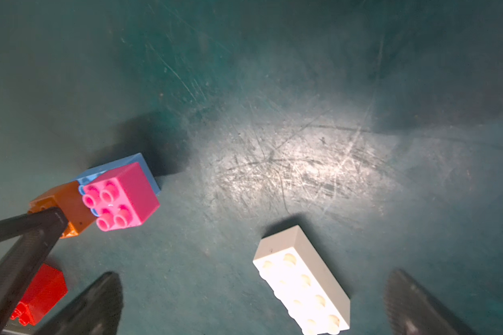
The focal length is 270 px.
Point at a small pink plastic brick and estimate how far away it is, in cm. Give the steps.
Position in the image: (121, 195)
Opposite edges: (106, 172), (133, 226)
Size in the image = sqrt((133 - 106)**2 + (226 - 172)**2) = 60 px
Physical size ~ 3.6 cm
Distance from the camera = focal length * physical size / size in the image = 270 * 3.6 / 60 = 16.2 cm
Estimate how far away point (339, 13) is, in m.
0.125
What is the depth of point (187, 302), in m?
0.248
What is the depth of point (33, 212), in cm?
17.5
